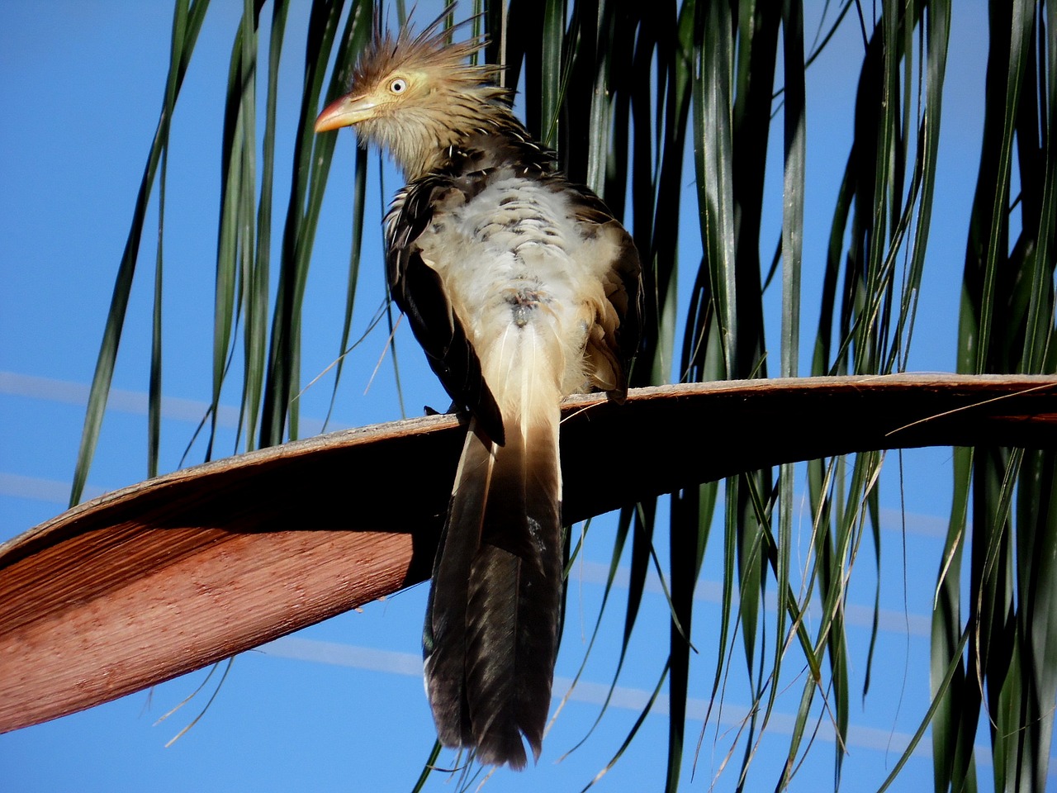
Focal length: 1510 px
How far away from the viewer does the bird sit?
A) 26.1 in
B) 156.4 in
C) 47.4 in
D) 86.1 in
A
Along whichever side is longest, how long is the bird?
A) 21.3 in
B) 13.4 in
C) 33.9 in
B
